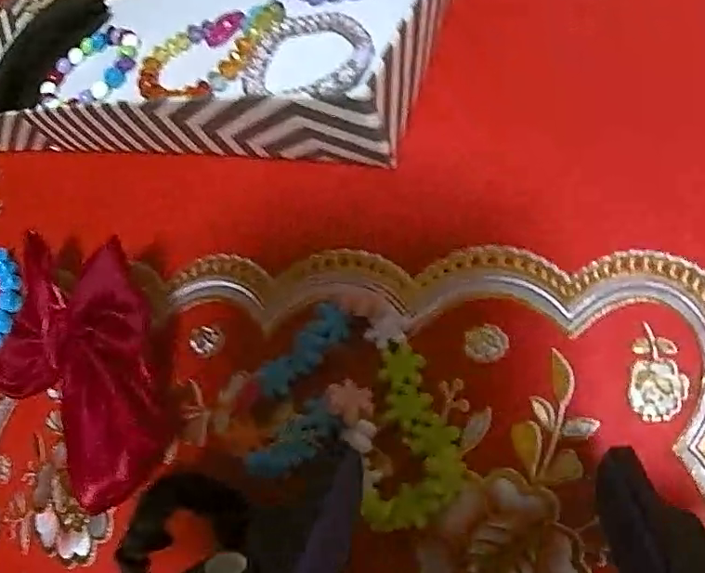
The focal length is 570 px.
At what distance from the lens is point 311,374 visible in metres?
0.163

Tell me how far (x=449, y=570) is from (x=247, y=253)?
11.7cm

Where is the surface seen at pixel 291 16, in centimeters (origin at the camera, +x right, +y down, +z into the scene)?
(-3.3, -12.2, 23.9)

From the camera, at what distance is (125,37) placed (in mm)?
275

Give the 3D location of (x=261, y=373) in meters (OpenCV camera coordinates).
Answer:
(-0.028, 0.026, 0.168)

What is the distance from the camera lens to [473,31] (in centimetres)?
20.4

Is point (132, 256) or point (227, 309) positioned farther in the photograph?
point (132, 256)

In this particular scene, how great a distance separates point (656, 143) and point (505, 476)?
0.115 m

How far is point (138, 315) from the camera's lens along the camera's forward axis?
15.9 cm

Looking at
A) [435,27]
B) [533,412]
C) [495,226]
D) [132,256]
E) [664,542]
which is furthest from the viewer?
[132,256]

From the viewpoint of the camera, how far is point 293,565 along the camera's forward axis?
7.1 cm

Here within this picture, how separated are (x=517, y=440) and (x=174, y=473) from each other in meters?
0.105

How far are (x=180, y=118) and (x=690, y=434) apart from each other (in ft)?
0.625

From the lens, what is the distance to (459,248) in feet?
0.543

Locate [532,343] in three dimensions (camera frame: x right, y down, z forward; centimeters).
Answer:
(4.8, 1.5, 14.6)

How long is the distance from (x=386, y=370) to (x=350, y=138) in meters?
0.072

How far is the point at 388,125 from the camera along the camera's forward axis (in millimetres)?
173

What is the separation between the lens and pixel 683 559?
65mm

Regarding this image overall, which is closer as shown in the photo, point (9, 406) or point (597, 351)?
point (597, 351)

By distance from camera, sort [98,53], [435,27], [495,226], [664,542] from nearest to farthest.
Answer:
[664,542] < [495,226] < [435,27] < [98,53]

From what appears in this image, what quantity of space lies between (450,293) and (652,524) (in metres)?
0.095

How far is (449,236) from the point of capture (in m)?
0.168

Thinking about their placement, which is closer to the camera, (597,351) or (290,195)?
(597,351)
